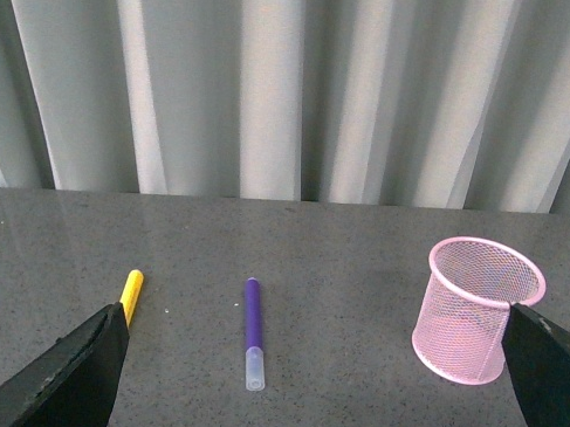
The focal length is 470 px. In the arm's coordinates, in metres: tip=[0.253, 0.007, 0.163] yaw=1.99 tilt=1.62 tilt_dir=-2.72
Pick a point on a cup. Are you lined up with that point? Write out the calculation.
Cup: at (478, 309)
Where the gripper would land, going straight down: below the image
Offset right in the image: about 0.154 m
Offset up in the image: about 0.202 m
Image right, in the arm's axes = (cos(yaw), sin(yaw)) = (cos(1.99), sin(1.99)) = (-0.407, 0.913)
Image up, in the arm's axes = (-sin(yaw), cos(yaw)) = (-0.913, -0.407)
Move = offset right * image right + offset up * image up = 0.154 * (-0.407, 0.913) + 0.202 * (-0.913, -0.407) = (-0.247, 0.058) m
New position = tip + move = (0.253, 0.007) + (-0.247, 0.058) = (0.006, 0.065) m
Length of the move = sqrt((-0.247)^2 + 0.058^2) = 0.254 m
Lined up (within 0.02 m)? 0.254 >= 0.02, so no
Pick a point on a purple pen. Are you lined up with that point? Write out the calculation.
Purple pen: at (253, 333)
Where the gripper would land, going straight down: below the image
Offset right in the image: about -0.016 m
Offset up in the image: about 0.256 m
Image right, in the arm's axes = (cos(yaw), sin(yaw)) = (cos(1.99), sin(1.99)) = (-0.407, 0.913)
Image up, in the arm's axes = (-sin(yaw), cos(yaw)) = (-0.913, -0.407)
Move = offset right * image right + offset up * image up = -0.016 * (-0.407, 0.913) + 0.256 * (-0.913, -0.407) = (-0.227, -0.119) m
New position = tip + move = (0.253, 0.007) + (-0.227, -0.119) = (0.026, -0.112) m
Length of the move = sqrt((-0.227)^2 + (-0.119)^2) = 0.256 m
Lined up (within 0.02 m)? 0.256 >= 0.02, so no
